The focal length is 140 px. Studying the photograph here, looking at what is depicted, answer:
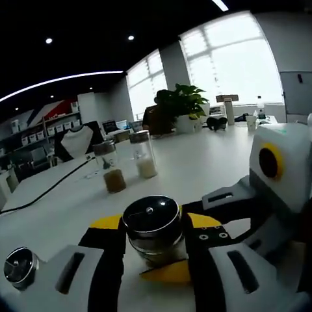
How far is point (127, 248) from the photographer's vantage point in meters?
0.15

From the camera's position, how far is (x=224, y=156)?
396 mm

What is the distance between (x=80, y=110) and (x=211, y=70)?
4461 millimetres

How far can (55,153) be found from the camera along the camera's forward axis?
96.4 centimetres

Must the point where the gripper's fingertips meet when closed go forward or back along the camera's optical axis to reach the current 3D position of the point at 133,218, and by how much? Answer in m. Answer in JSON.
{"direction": "back", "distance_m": 0.018}

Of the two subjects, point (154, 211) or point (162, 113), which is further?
point (162, 113)

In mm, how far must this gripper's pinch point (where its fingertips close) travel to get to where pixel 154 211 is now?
22

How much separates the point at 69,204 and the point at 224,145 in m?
0.57

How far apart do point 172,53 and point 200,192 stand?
10.490ft

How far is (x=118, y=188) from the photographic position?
0.32 m

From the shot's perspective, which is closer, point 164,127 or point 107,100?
point 164,127

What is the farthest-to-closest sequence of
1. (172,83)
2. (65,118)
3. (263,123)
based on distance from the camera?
(65,118) → (172,83) → (263,123)

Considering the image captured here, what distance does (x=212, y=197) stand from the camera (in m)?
0.13

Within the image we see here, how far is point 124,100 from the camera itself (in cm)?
435.9

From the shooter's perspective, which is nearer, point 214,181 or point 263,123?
point 214,181

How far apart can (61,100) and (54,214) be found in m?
5.45

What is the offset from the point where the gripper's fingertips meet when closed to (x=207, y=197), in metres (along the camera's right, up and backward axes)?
(0.057, 0.005, -0.010)

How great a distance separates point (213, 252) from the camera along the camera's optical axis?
0.165 ft

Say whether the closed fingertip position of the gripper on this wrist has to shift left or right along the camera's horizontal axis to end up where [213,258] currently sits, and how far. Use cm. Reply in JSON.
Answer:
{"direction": "right", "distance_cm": 2.8}

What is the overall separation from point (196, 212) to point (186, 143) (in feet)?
1.86

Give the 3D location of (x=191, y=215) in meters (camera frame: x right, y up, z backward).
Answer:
(0.030, -0.051, -0.106)

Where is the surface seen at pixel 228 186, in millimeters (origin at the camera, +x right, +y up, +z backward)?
(145, -61, -243)

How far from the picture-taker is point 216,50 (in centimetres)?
174.8

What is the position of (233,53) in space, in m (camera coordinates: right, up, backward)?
(1.325, 1.759, -1.556)

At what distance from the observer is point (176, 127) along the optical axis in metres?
0.98

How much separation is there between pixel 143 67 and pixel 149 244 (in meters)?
4.09

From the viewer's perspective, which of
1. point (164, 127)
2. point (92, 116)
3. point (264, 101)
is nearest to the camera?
point (164, 127)
